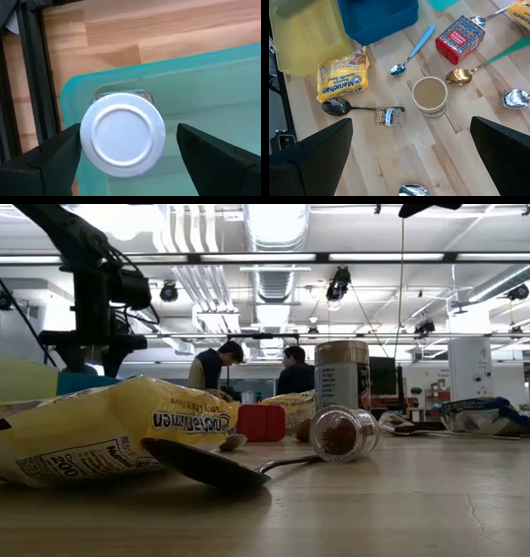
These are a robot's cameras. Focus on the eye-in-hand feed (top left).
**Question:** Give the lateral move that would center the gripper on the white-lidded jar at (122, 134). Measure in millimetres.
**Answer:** Left by 7 millimeters.

